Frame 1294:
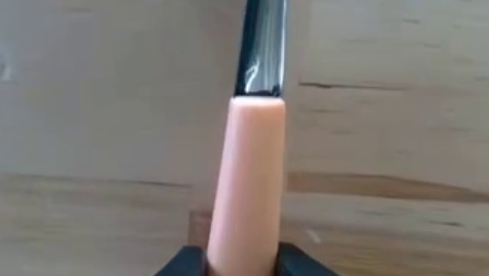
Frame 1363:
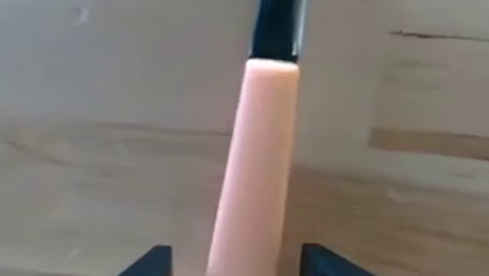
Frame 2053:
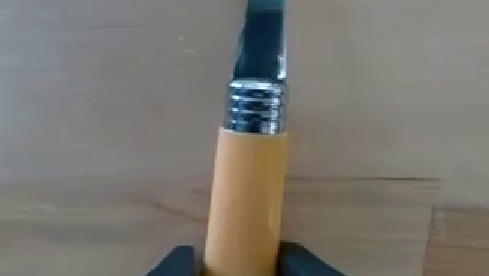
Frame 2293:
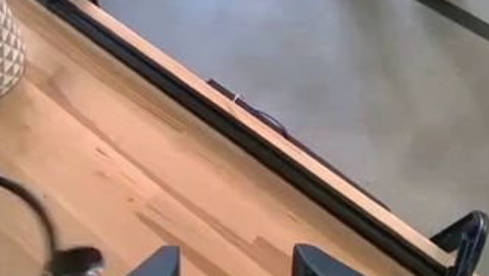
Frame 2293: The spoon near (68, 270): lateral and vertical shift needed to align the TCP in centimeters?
Left: 11.9cm; down: 15.9cm
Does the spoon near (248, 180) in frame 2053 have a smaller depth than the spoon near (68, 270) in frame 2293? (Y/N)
Y
